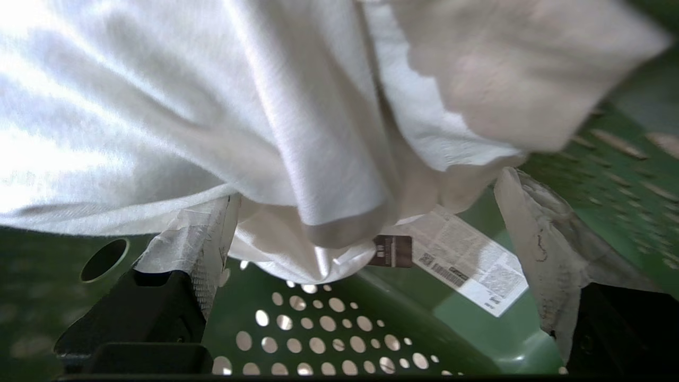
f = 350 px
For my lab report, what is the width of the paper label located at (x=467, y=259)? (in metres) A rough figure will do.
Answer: approximately 0.07 m
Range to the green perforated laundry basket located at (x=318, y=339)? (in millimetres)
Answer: approximately 314 mm
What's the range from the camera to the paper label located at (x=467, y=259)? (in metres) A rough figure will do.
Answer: approximately 0.36 m
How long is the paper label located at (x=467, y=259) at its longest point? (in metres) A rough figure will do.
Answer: approximately 0.14 m
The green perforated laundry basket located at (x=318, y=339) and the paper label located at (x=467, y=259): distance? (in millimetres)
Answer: approximately 173 mm
